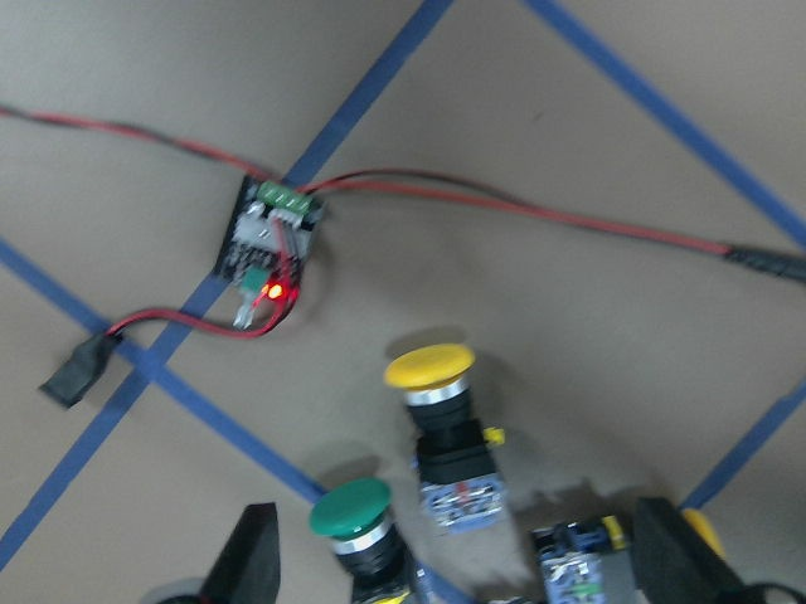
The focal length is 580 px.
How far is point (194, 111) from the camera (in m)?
0.25
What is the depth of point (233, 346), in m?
0.27
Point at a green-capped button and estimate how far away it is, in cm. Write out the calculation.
Location: (348, 512)
Edges: (313, 529), (389, 491)
Apparent size = √((389 - 313)² + (529 - 491)²) = 85 px
Real size ≈ 3.6 cm
Depth = focal length · real size / apparent size = 580 · 3.6 / 85 = 24.6 cm
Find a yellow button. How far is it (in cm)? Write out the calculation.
Location: (435, 365)
Edges: (385, 374), (474, 359)
Apparent size = √((474 - 385)² + (374 - 359)²) = 90 px
Real size ≈ 3.8 cm
Depth = focal length · real size / apparent size = 580 · 3.8 / 90 = 24.5 cm
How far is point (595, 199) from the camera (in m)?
0.26
